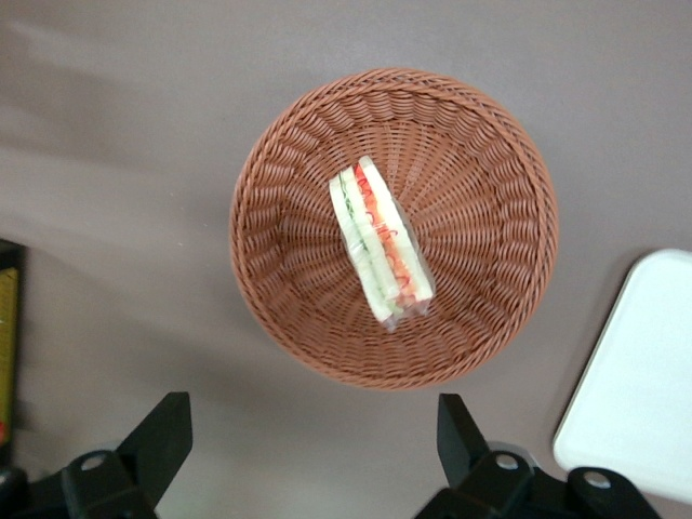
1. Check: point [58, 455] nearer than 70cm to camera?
Yes
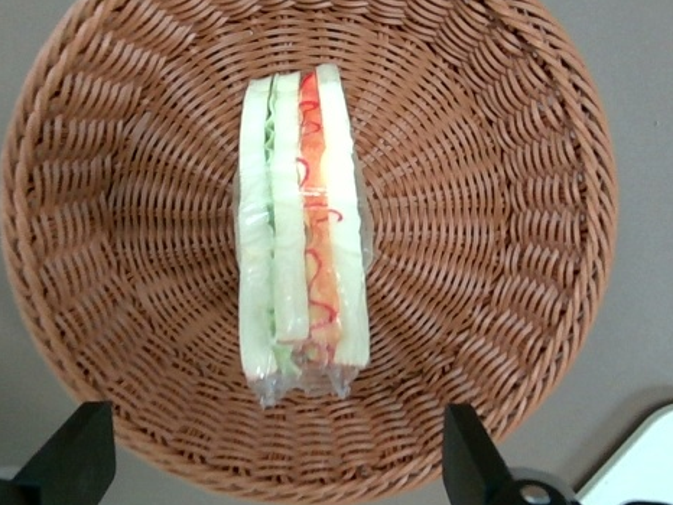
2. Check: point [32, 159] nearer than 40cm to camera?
Yes
